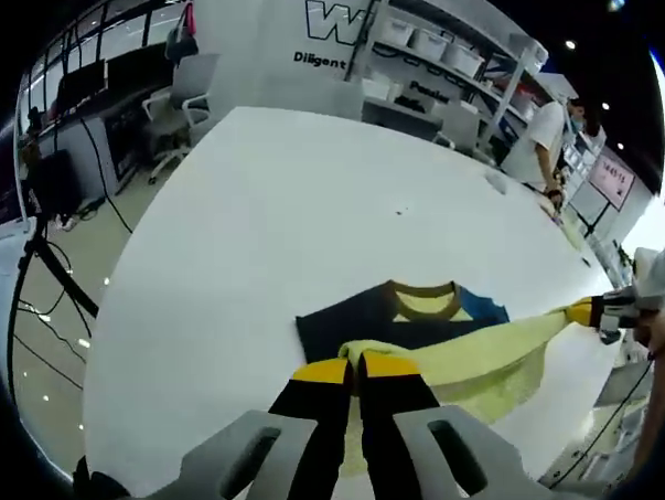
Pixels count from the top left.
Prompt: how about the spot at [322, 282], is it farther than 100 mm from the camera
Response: Yes.

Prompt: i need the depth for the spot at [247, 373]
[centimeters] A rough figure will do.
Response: 21 cm.

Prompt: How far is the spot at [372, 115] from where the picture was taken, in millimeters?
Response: 2131 mm.

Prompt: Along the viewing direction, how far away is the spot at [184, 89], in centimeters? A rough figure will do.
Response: 127 cm.

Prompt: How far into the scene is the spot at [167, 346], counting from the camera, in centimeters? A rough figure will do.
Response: 20 cm.

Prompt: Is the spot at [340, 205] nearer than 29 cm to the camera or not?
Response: No.

